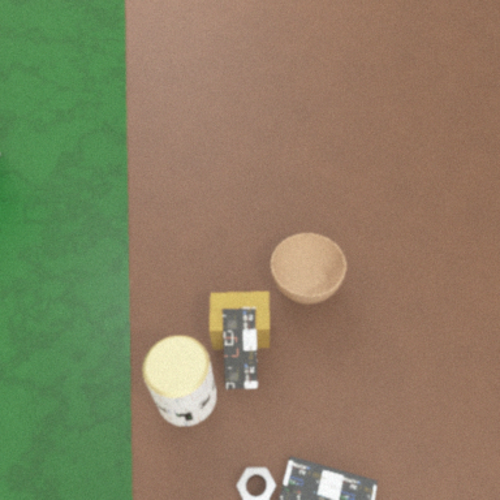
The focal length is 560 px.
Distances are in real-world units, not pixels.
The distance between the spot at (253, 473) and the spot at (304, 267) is 11.9 inches.
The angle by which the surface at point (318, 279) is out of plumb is 89 deg.
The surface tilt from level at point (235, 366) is 46 deg.
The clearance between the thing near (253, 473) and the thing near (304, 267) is 8.6 inches.
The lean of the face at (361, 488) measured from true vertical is 90 deg.
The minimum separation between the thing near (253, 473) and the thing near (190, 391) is 3.3 inches.
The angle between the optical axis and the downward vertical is 34 deg.
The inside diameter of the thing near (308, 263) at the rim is 4.0 inches.
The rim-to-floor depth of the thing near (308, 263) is 2.0 inches.
